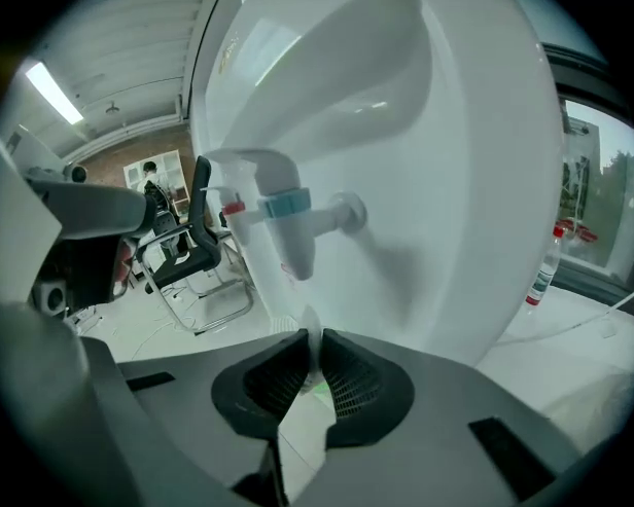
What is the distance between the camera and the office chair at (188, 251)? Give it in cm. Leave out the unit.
92.4
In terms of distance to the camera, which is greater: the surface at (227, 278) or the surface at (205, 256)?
surface at (227, 278)
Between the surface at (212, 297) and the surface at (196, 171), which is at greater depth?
surface at (212, 297)
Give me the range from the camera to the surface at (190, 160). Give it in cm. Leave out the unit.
213.1
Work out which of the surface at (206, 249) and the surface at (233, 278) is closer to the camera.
surface at (206, 249)
